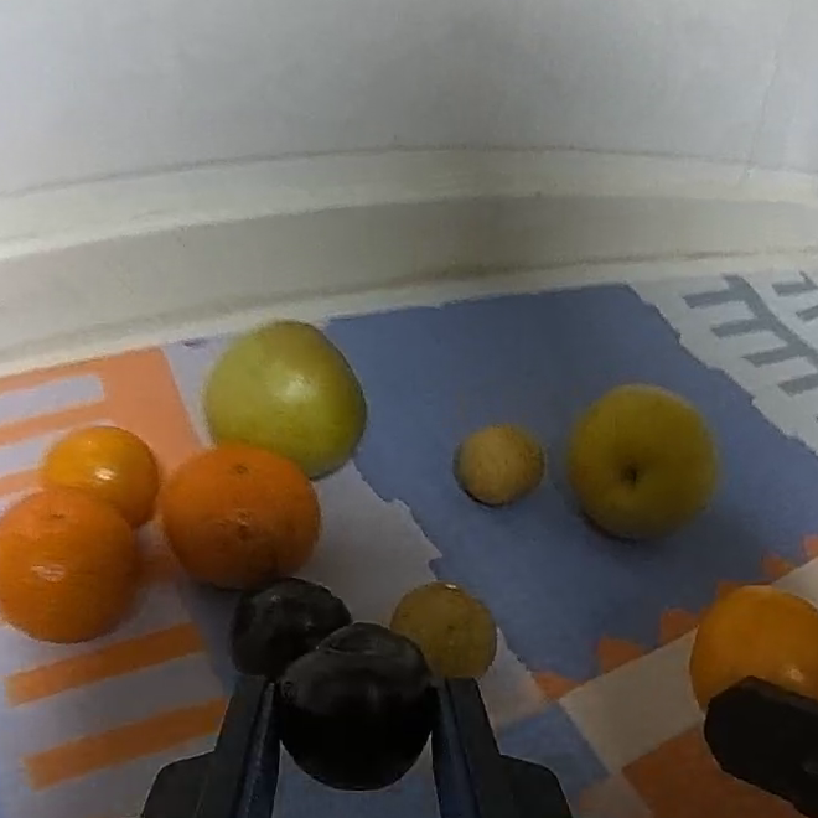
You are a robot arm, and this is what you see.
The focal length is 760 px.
### Looking from the bottom of the picture upward, is the dark fruit at 352,707 seen earlier than the small yellow fruit at 497,466?
A) yes B) no
A

### If this photo is mirrored horizontally, which side of the small yellow fruit at 497,466 will the dark fruit at 352,707 be on, right or left?
A) right B) left
A

### Does `assert z(the dark fruit at 352,707) >= z(the small yellow fruit at 497,466)` pass, with z the distance along the camera's optical axis?
A) yes B) no
B

### If the image's left-right axis were kept as is, which side of the dark fruit at 352,707 would the small yellow fruit at 497,466 be on: right or left?
A) right B) left
A

### First claim: the small yellow fruit at 497,466 is closer to the camera than the dark fruit at 352,707. Second claim: the dark fruit at 352,707 is closer to the camera than the small yellow fruit at 497,466. Which should be rejected, the second claim or the first claim?
A) the first claim B) the second claim
A

